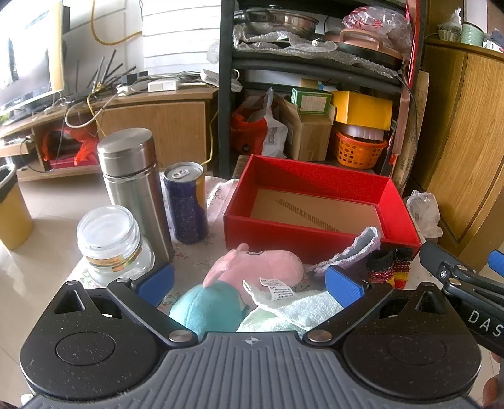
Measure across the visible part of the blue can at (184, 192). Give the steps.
True size ≈ 12.1 cm
Edge pixels: (183, 161), (186, 244)
Size in pixels = √((186 - 183)² + (244 - 161)²) = 83 px
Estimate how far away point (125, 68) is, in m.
0.85
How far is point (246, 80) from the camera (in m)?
0.91
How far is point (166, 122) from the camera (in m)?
0.66
